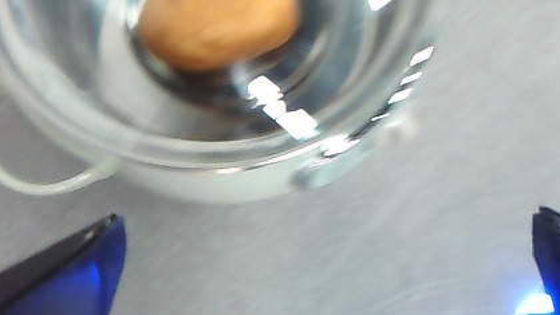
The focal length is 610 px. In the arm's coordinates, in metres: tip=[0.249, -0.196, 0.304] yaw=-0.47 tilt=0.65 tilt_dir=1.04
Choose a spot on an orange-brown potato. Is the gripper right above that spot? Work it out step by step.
Orange-brown potato: at (216, 20)
Spot straight below the gripper: (310, 273)
Error right in the picture ≈ -0.057 m
Error up in the picture ≈ 0.136 m
Picture right, in the arm's axes = (cos(yaw), sin(yaw)) = (cos(-0.47), sin(-0.47)) = (0.892, -0.453)
Picture up, in the arm's axes = (-sin(yaw), cos(yaw)) = (0.453, 0.892)
Move = error right · picture right + error up · picture up = -0.057 · (0.892, -0.453) + 0.136 · (0.453, 0.892) = (0.011, 0.147) m
Target = tip + move = (0.249, -0.196) + (0.011, 0.147) = (0.260, -0.049) m
Length of the move = √(0.011² + 0.147²) = 0.147 m
Lined up (within 0.02 m)? 0.147 ≥ 0.02, so no
